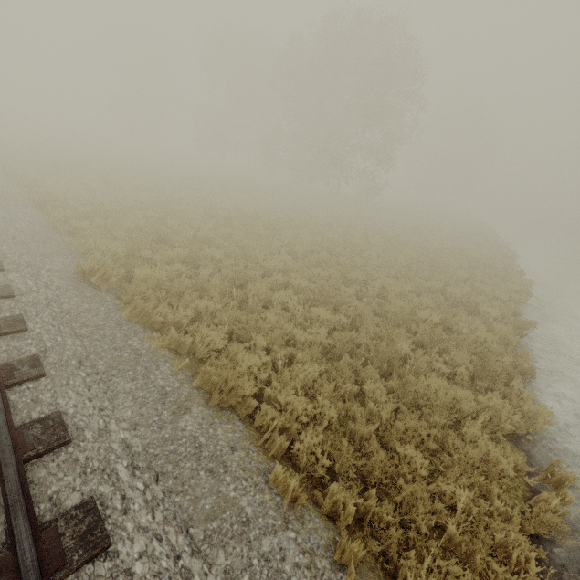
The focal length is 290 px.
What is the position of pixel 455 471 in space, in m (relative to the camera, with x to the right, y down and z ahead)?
(2.28, 2.51, 4.02)

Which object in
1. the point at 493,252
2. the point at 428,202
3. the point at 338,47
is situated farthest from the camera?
the point at 428,202

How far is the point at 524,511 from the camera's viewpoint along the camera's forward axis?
3.76m

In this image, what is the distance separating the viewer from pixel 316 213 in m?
20.6

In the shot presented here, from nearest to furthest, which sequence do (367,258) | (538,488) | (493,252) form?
1. (538,488)
2. (367,258)
3. (493,252)

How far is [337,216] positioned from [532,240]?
33.0m

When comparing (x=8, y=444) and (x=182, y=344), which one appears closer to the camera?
(x=8, y=444)

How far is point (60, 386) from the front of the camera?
376 cm

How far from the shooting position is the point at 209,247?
11250mm

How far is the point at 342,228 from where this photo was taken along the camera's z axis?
17528 millimetres

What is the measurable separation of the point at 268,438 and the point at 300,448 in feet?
2.40

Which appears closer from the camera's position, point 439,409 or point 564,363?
point 439,409

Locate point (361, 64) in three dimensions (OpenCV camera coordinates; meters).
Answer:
(6.28, -19.84, 25.79)

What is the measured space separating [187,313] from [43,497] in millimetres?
3941

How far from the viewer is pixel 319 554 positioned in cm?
283

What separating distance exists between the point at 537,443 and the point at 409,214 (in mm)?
28275

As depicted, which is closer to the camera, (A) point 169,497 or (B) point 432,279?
(A) point 169,497

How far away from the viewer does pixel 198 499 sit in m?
3.02

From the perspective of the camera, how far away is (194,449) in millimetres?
3484

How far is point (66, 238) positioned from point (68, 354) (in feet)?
18.7

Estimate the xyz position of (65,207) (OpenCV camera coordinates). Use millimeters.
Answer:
(-8970, -3274, 11668)

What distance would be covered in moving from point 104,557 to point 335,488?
2.42 meters
